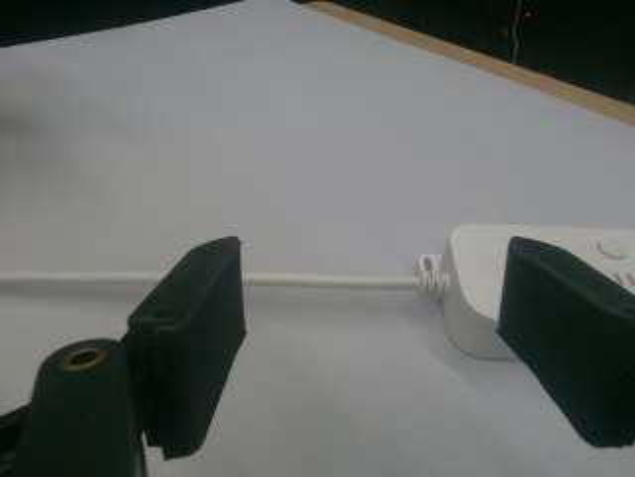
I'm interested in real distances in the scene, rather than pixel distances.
* **range point [316, 358] to point [229, 122]:** 24.4 cm
* **more remote of point [618, 116] and point [46, 446]:** Point [618, 116]
* **further back: point [229, 122] or point [548, 46]:** Point [548, 46]
* **point [316, 358] depth (from camera):** 20.9 cm
* **farther from viewpoint point [354, 412] vs point [201, 100]:** Point [201, 100]
* **Distance (point [618, 116], point [548, 46]):** 139.3 cm
